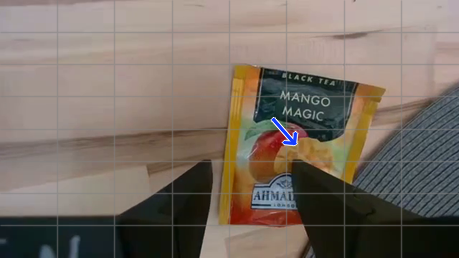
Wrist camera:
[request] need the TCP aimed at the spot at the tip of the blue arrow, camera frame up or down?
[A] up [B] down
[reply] [A] up
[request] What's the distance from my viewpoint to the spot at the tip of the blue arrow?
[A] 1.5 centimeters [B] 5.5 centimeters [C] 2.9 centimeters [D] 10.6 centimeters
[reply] [D] 10.6 centimeters
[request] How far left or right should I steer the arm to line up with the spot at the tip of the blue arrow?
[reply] Right by 1.9 centimeters.
